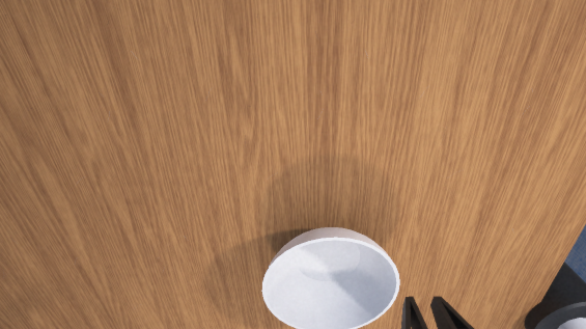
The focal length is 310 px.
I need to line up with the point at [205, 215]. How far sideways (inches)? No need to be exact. 5in to the left or so.
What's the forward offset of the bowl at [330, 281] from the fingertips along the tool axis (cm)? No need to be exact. Roughly 15cm.
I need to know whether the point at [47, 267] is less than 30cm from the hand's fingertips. No.
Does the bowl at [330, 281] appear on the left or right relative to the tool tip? That's left.
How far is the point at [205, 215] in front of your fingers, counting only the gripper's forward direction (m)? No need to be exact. Approximately 0.16m.
